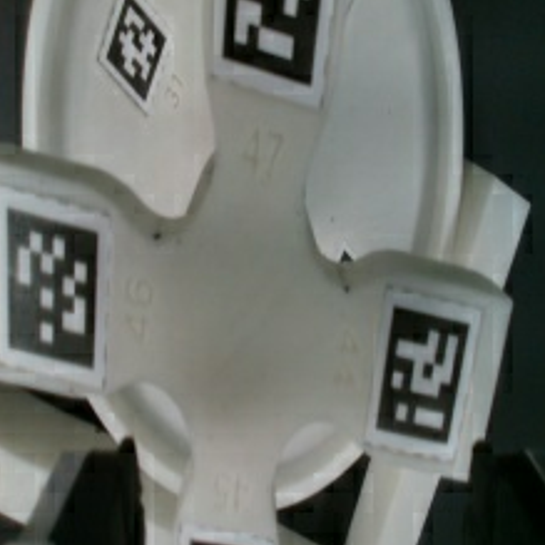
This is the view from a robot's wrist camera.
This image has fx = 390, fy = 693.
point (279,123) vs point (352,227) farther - Point (352,227).
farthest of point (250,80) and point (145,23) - Point (145,23).
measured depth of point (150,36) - 18.2 centimetres.
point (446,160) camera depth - 19.1 centimetres.
